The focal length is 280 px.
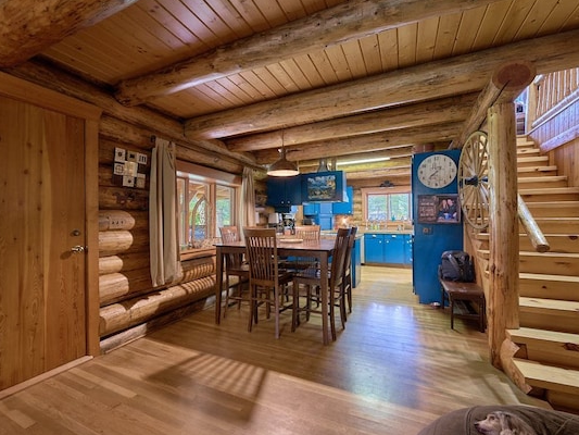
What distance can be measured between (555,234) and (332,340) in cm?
264

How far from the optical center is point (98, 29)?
184 cm

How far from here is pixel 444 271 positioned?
3748 mm

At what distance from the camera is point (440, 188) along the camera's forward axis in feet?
13.6

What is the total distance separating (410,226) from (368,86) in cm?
582

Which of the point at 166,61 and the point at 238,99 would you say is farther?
the point at 238,99

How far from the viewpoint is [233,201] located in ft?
16.5

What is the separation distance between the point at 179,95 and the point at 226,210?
92.1 inches

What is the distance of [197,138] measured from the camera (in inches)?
149

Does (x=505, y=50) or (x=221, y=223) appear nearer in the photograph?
(x=505, y=50)

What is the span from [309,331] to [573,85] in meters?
4.47

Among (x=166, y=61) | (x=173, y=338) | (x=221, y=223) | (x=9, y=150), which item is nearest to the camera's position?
(x=9, y=150)

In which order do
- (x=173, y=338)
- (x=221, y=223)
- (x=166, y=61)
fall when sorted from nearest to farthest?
1. (x=166, y=61)
2. (x=173, y=338)
3. (x=221, y=223)

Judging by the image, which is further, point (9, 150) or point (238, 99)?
point (238, 99)

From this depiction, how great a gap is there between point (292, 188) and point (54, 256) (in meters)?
4.26

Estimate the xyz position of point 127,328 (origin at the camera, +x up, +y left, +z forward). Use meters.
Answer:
(-1.17, 1.71, 2.82)

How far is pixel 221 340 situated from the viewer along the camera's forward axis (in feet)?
9.41

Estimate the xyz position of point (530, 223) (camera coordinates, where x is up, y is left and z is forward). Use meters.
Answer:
(-0.05, -1.92, 2.41)

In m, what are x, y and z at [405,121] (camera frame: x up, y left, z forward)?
(1.17, -1.39, 3.52)

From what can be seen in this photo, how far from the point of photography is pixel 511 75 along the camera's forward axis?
2.13 metres

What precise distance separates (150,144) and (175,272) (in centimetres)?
157

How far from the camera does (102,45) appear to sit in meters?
2.02

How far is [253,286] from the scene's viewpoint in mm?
3217
